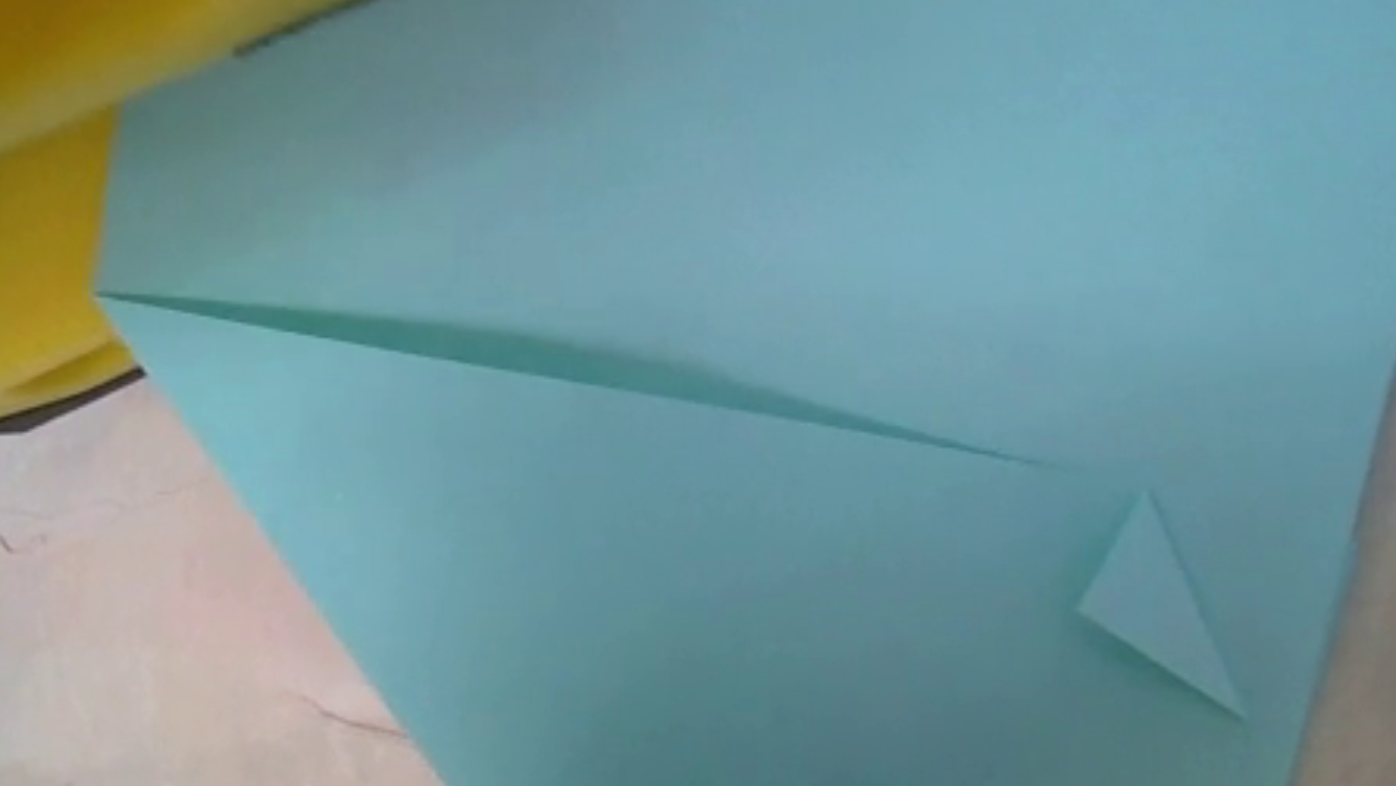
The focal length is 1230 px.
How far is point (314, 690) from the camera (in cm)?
14.5
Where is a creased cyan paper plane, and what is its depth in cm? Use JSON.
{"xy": [787, 333], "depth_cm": 9.8}
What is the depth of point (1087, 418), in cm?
9.4
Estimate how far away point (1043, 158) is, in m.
0.094
